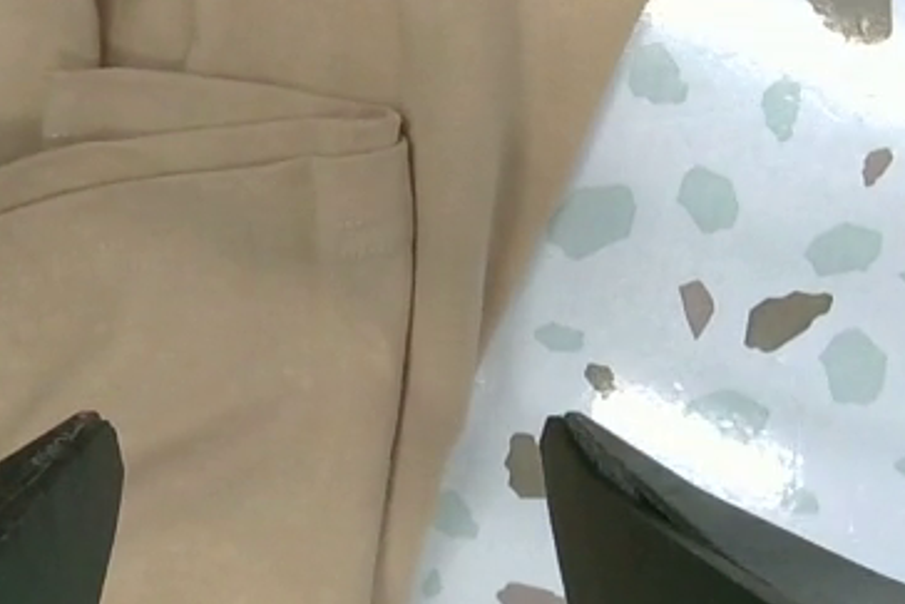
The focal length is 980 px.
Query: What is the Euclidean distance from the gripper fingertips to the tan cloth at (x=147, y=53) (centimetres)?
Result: 12.7
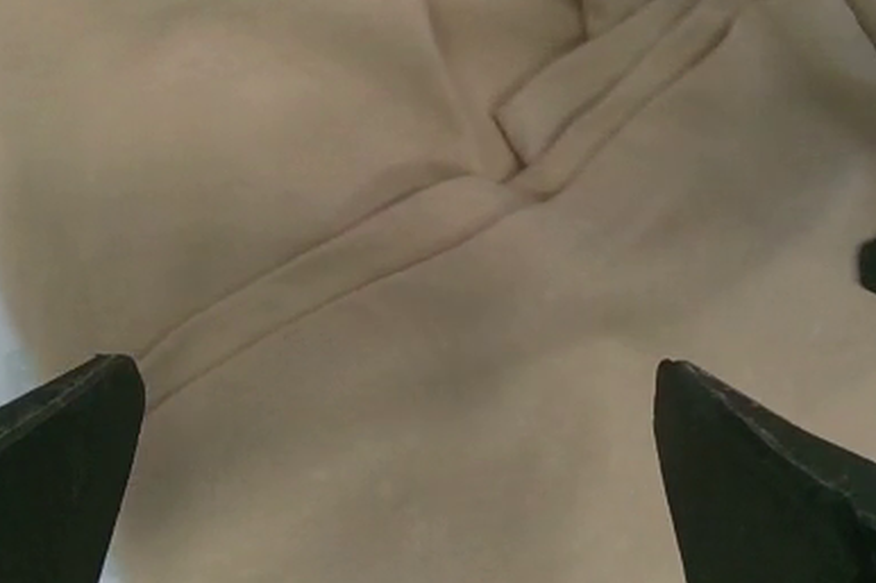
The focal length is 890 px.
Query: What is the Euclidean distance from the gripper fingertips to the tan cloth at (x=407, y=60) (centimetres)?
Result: 8.8
